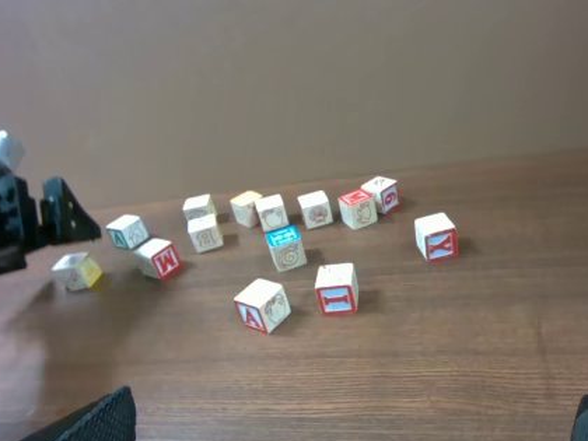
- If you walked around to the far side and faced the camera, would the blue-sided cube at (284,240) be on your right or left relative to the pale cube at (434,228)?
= right
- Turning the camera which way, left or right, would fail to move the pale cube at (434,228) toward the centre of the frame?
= left
